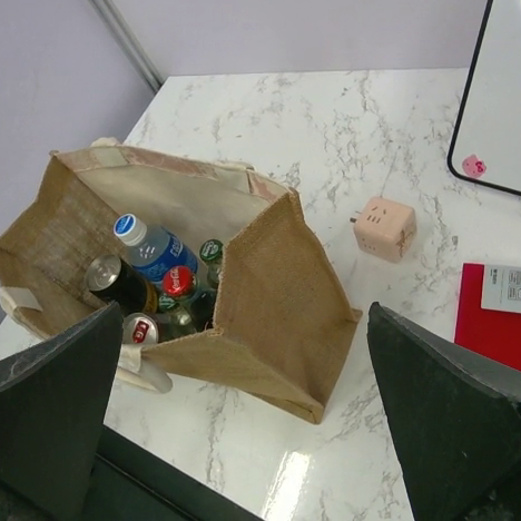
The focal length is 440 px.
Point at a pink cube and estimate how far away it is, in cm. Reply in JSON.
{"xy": [385, 228], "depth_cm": 52.3}
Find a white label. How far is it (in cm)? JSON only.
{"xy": [513, 290], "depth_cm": 47.3}
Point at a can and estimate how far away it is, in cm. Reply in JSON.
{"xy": [112, 281], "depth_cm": 52.1}
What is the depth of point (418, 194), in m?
0.597
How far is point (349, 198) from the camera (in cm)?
63.8
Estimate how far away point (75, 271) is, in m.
0.550
